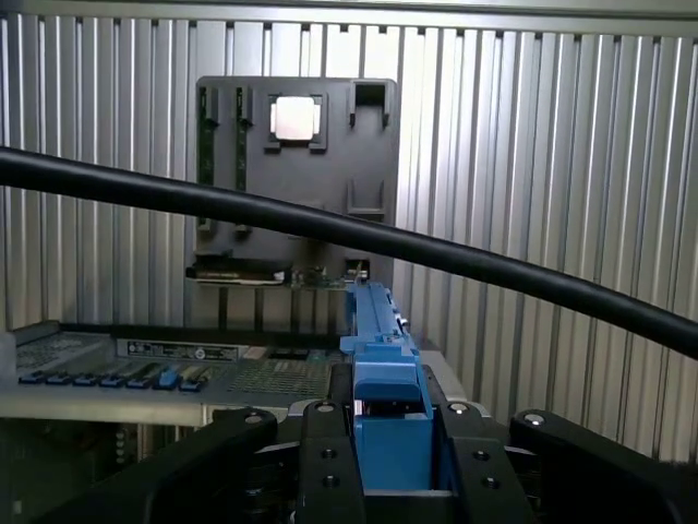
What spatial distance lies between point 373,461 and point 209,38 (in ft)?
1.513

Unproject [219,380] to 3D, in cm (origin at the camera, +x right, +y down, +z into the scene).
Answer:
(-10.3, 9.1, 34.3)

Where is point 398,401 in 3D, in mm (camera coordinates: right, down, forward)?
(14, 37, 117)

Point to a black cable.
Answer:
[437,253]

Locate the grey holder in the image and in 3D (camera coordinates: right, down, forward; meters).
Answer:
[327,176], at (-0.021, -0.093, 0.441)

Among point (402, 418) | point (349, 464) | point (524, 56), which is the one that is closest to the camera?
point (349, 464)

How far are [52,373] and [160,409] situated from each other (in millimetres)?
109

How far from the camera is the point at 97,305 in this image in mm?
463

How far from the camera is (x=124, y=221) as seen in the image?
0.457 m

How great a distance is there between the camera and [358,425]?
113mm

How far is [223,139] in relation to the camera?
1.450ft

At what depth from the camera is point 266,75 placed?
0.438 metres

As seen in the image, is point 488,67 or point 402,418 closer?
point 402,418

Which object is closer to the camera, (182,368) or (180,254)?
(182,368)

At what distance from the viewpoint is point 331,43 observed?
0.440 meters

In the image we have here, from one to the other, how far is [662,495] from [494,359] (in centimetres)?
40.1

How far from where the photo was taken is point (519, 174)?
1.459 ft

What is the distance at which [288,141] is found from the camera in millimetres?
433

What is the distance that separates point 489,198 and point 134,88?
1.280 feet
